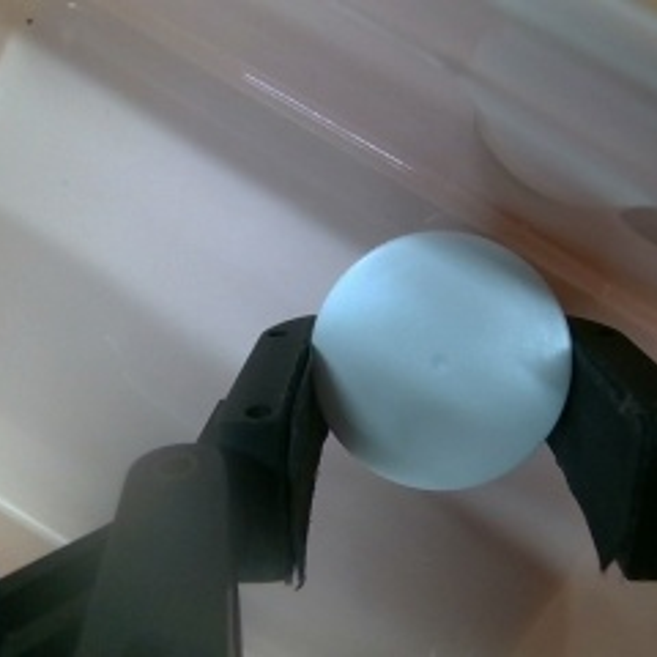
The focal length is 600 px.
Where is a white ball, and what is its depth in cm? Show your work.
Pixel: (442, 340)
Endpoints: (442, 234), (442, 488)
Size in pixels = 488 - 234 = 254 px
True size ~ 3.9 cm
Depth = focal length * true size / size in pixels = 600 * 3.9 / 254 = 9.2 cm
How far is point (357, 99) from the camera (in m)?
0.15
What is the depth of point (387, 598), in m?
0.17
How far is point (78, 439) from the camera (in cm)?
17.3
